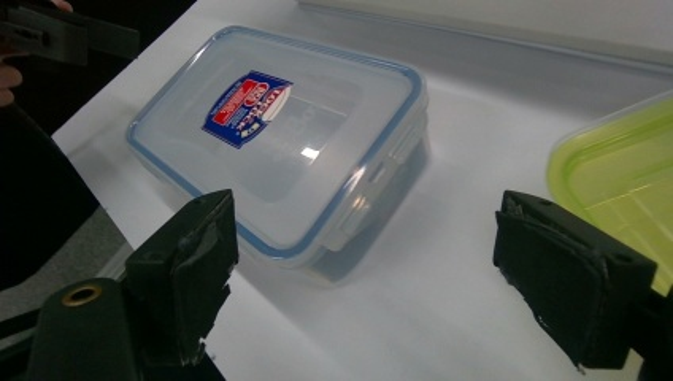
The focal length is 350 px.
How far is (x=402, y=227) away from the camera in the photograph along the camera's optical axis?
0.692ft

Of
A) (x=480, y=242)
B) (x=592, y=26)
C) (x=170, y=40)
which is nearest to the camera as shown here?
(x=480, y=242)

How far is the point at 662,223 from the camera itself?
16.2cm

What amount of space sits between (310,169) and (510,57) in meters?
0.176

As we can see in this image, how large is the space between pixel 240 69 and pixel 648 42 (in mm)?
246

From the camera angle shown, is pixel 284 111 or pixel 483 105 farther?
pixel 483 105

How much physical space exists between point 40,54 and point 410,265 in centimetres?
26.8

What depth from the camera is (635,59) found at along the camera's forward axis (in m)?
0.203

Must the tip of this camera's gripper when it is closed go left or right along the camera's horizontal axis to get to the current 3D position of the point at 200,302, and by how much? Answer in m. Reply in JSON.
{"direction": "left", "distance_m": 0.037}

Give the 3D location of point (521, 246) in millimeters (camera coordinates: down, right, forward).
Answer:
(14, 45, 83)

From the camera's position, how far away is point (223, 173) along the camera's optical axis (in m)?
0.189

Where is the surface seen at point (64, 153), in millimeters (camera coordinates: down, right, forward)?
(-45, -328, 413)

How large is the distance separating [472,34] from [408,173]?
12.8 cm

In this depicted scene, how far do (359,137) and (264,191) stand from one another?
5.4 centimetres

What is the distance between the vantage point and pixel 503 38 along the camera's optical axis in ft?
0.814

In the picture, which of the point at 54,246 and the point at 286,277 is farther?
the point at 54,246

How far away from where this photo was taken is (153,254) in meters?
0.065

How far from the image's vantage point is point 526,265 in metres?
0.082

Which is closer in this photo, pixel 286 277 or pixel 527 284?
pixel 527 284

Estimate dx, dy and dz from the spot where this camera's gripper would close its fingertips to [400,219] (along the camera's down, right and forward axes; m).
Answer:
(0.012, 0.031, 0.101)

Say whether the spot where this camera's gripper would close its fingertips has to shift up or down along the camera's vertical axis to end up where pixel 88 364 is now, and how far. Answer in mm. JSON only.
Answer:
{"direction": "down", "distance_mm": 18}

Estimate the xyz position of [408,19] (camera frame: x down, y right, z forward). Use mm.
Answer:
(-146, 62, 294)

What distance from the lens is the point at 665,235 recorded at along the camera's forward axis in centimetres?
15.9

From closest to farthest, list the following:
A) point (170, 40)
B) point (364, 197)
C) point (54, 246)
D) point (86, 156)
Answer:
point (364, 197) < point (86, 156) < point (170, 40) < point (54, 246)

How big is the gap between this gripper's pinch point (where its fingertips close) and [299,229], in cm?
5.2

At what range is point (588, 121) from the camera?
0.202 meters

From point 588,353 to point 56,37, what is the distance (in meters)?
0.297
